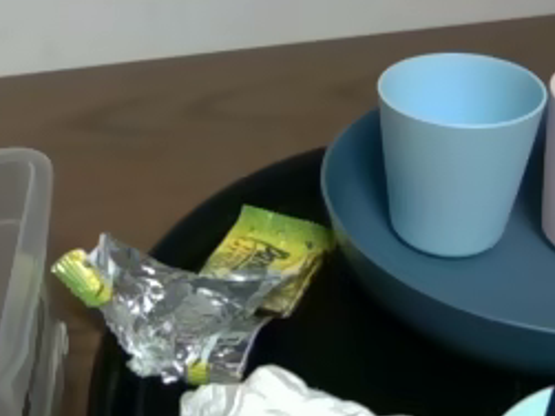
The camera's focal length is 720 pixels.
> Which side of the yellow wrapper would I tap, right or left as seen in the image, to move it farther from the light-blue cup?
right
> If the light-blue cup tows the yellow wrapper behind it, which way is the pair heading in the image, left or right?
right
